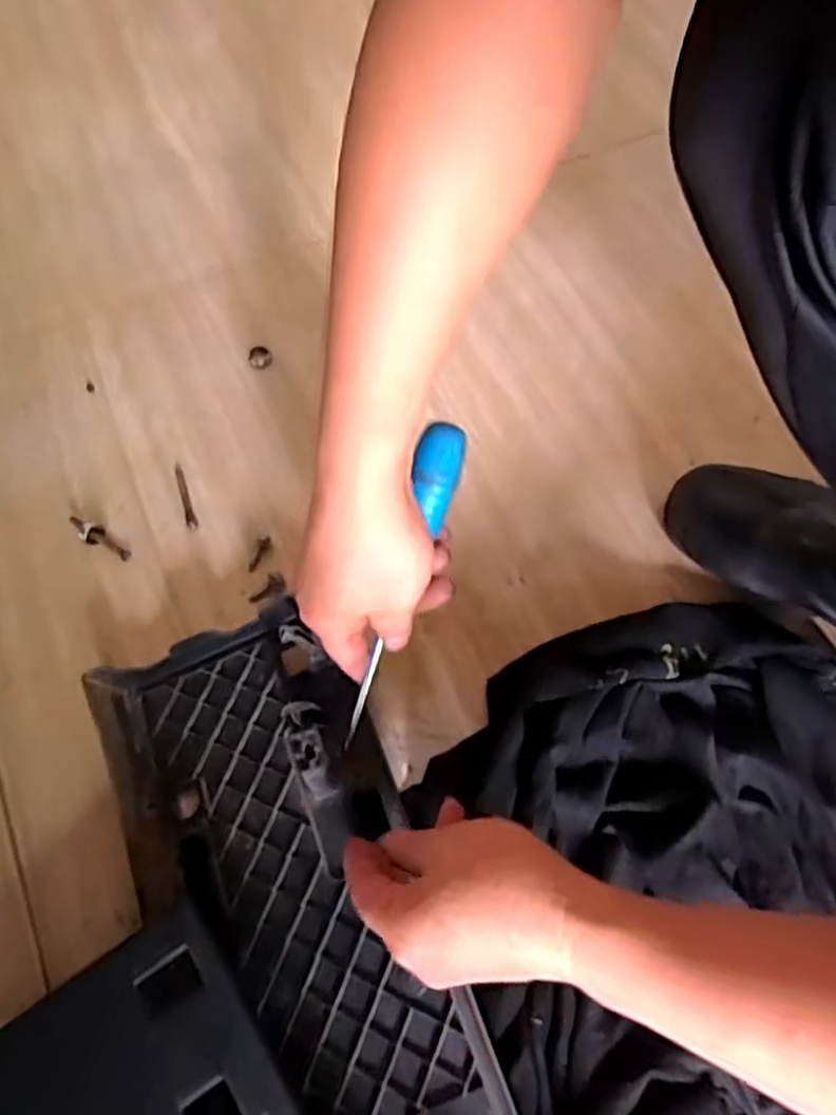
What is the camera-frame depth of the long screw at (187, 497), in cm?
56.0
